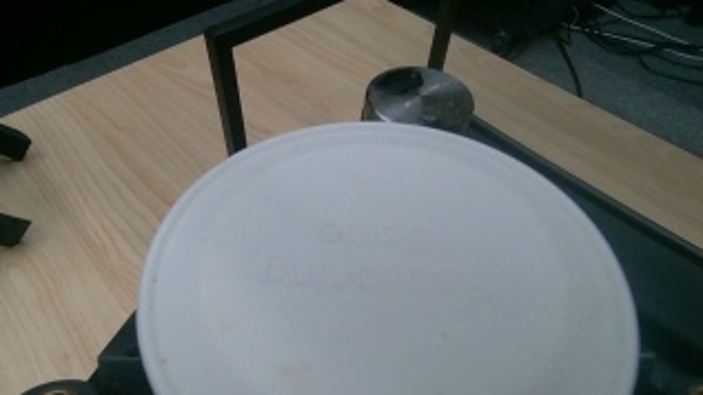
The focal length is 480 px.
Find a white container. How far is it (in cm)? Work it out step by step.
Position in the image: (386, 333)
Edge pixels: (138, 327), (637, 327)
Size in pixels = 637 - 138 = 499 px
Actual size ≈ 7.3 cm
Depth = focal length * actual size / size in pixels = 480 * 7.3 / 499 = 7.0 cm
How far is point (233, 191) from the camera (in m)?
0.084
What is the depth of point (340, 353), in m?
0.068
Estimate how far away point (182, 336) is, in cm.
7.0
